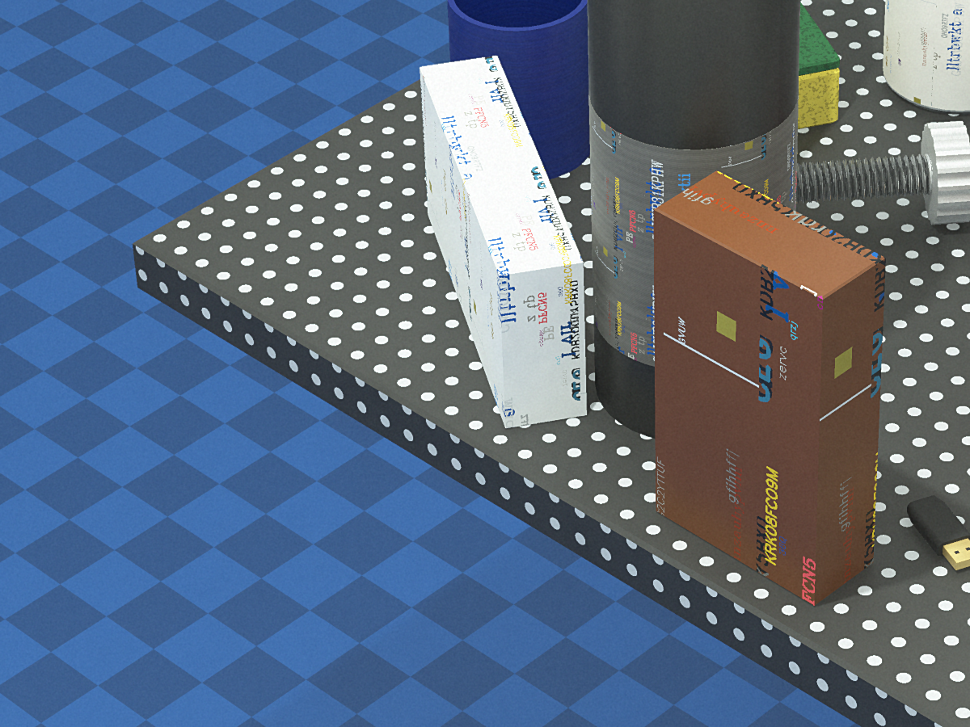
How far off is the box seen at column 767, row 384 from whoever took this picture? Answer: about 4.6 feet
Depth-wise, which is further back, the bolt seen at column 901, row 175 or the spot at column 752, row 192? Answer: the bolt seen at column 901, row 175
Give me the depth of the plug seen at column 941, row 530. Answer: about 4.9 feet
quick q: the spot at column 558, row 231 under 10 feet from the cam? Answer: yes
depth of the spot at column 529, row 27 Answer: about 5.4 feet
Between the spot at column 446, row 57 and the spot at column 57, row 704, which is further from where the shot was taken? Answer: the spot at column 446, row 57
